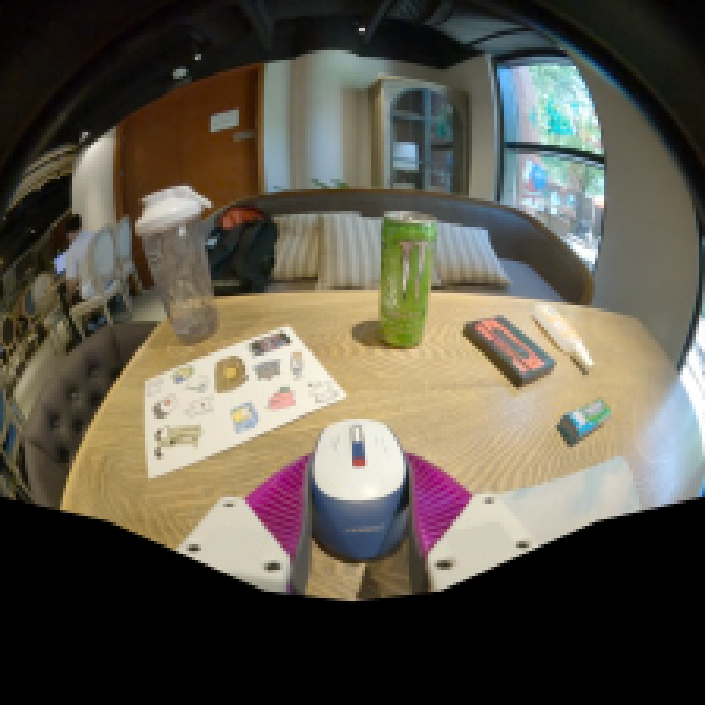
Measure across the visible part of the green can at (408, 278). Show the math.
Actual span ≈ 5.0 cm
Edge pixels: (382, 278), (429, 278)
Span in the image = 429 - 382 = 47 px
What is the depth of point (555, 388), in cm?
26.5
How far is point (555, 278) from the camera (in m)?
0.999
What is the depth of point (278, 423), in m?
0.244
